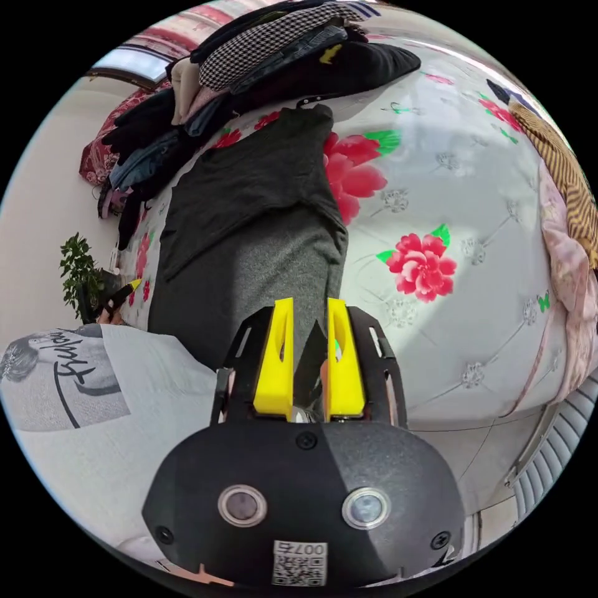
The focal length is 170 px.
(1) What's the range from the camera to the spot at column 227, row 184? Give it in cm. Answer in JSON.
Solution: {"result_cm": 31.1}
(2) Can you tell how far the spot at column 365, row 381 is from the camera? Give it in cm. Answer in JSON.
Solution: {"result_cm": 6.5}
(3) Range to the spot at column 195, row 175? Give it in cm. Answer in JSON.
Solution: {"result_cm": 37.9}
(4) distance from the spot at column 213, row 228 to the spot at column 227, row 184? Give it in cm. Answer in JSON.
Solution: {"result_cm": 10.9}
